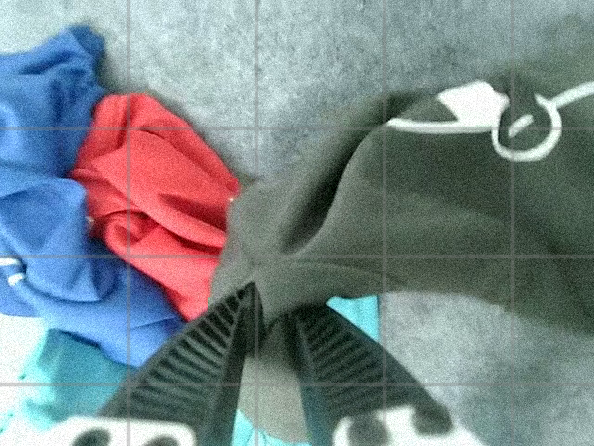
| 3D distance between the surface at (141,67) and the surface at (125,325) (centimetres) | 16 |
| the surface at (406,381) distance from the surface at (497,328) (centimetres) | 19 |
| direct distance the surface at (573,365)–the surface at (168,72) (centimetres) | 29 |
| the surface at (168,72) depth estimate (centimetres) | 26 |
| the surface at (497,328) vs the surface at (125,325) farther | surface at (497,328) |
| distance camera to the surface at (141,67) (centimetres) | 26 |
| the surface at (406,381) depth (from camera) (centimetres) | 9 |
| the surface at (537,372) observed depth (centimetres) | 24 |
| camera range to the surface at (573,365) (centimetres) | 24 |
